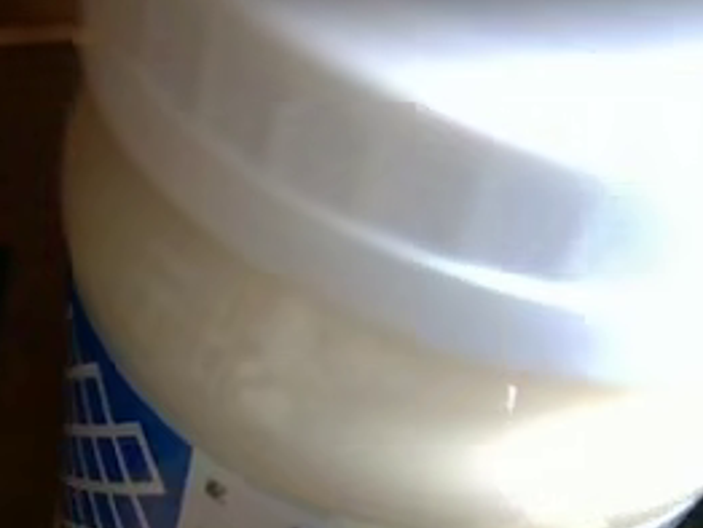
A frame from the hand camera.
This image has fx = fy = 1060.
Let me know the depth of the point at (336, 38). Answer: 5.1 centimetres or so.
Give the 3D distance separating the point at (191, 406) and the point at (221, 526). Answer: My estimate is 1.1 centimetres.
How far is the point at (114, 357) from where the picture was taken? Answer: The camera is 6.7 centimetres from the point at (114, 357).
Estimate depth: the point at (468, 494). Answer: I'd estimate 6.4 centimetres.
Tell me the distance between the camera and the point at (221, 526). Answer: Approximately 7.1 centimetres.
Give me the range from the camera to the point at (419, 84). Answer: Somewhere near 5.1 centimetres.
